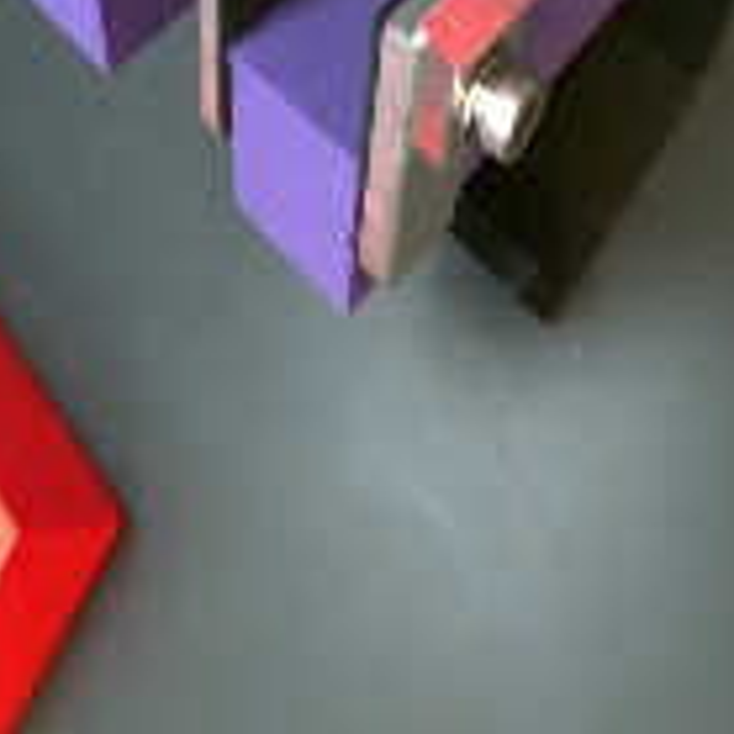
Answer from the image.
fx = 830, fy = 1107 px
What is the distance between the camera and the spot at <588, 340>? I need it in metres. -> Approximately 0.225 metres
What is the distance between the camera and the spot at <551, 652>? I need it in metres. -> Approximately 0.224 metres
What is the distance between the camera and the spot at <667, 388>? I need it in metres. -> Approximately 0.218 metres
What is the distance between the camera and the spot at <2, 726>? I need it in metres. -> Approximately 0.271 metres
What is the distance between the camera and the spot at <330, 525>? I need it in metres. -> Approximately 0.245 metres
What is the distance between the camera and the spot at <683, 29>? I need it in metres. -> Approximately 0.208 metres
